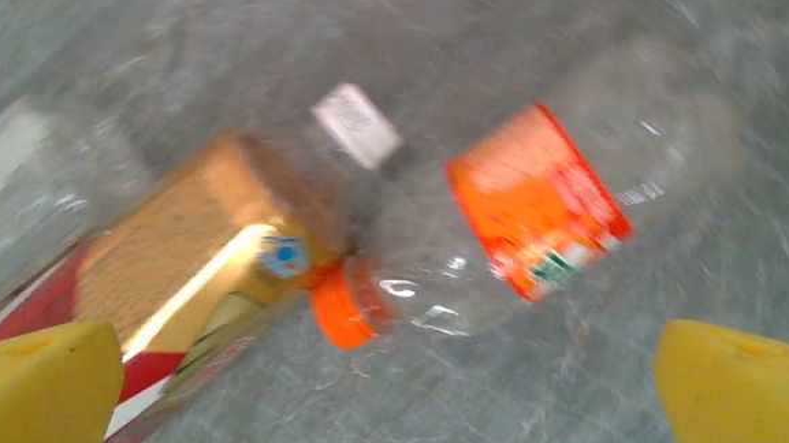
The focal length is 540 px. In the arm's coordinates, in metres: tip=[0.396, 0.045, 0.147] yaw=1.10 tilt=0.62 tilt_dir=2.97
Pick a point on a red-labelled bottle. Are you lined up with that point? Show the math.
Red-labelled bottle: pixel (192, 264)
Going straight down, the gripper lands at: (441, 284)
Gap right in the picture ≈ -0.077 m
Gap up in the picture ≈ 0.007 m
Picture right, in the arm's axes = (cos(yaw), sin(yaw)) = (cos(1.10), sin(1.10)) = (0.454, 0.891)
Picture up, in the arm's axes = (-sin(yaw), cos(yaw)) = (-0.891, 0.454)
Move = gap right * picture right + gap up * picture up = -0.077 * (0.454, 0.891) + 0.007 * (-0.891, 0.454) = (-0.041, -0.065) m
Goal = tip + move = (0.396, 0.045) + (-0.041, -0.065) = (0.355, -0.020) m
Length of the move = sqrt((-0.041)^2 + (-0.065)^2) = 0.077 m
Lined up (within 0.02 m)? 0.077 >= 0.02, so no
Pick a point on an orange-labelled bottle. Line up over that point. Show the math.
Orange-labelled bottle: pixel (532, 197)
Going straight down, the gripper lands at: (441, 284)
Gap right in the picture ≈ 0.029 m
Gap up in the picture ≈ 0.028 m
Picture right, in the arm's axes = (cos(yaw), sin(yaw)) = (cos(1.10), sin(1.10)) = (0.454, 0.891)
Picture up, in the arm's axes = (-sin(yaw), cos(yaw)) = (-0.891, 0.454)
Move = gap right * picture right + gap up * picture up = 0.029 * (0.454, 0.891) + 0.028 * (-0.891, 0.454) = (-0.012, 0.039) m
Goal = tip + move = (0.396, 0.045) + (-0.012, 0.039) = (0.384, 0.084) m
Length of the move = sqrt((-0.012)^2 + 0.039^2) = 0.041 m
Already lined up (within 0.02 m)? 0.041 >= 0.02, so no
